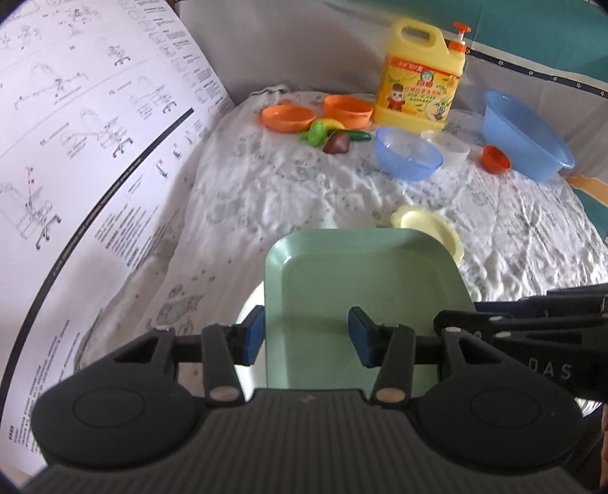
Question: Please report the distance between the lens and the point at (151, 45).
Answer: About 369 mm

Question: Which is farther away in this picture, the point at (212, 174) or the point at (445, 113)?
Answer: The point at (445, 113)

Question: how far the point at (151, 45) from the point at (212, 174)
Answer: About 318 mm

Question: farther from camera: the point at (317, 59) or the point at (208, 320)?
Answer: The point at (317, 59)

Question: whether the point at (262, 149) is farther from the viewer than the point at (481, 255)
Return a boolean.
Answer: True

